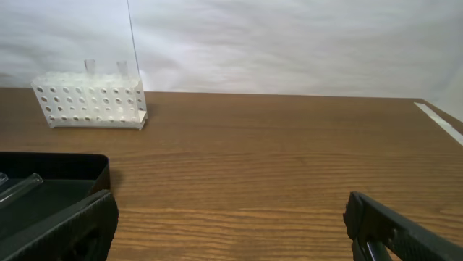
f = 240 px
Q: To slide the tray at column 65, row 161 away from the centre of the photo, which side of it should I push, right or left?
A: right
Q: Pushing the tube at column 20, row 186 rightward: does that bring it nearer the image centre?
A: yes
